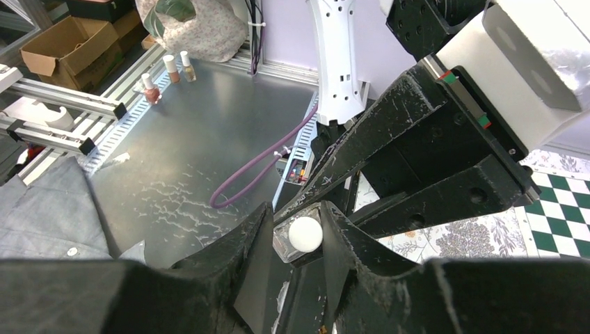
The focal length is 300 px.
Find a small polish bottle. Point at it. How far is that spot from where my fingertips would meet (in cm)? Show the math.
Where the fingertips would meet: at (296, 207), depth ≈ 14.9 cm
Small polish bottle: at (189, 69), depth ≈ 69.6 cm
Forward = object depth - fingertip depth = 69.6 - 14.9 = 54.7 cm
Right of the fingertips ≈ -25.1 cm
Down from the fingertips ≈ -25.2 cm
Total distance = √(forward² + right² + down²) = √(54.7² + (-25.1)² + (-25.2)²) = 65.2 cm
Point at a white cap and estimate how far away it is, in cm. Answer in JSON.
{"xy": [146, 76], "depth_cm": 62.7}
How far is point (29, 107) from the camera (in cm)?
64.2
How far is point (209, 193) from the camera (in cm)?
54.4
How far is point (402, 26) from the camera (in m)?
0.230
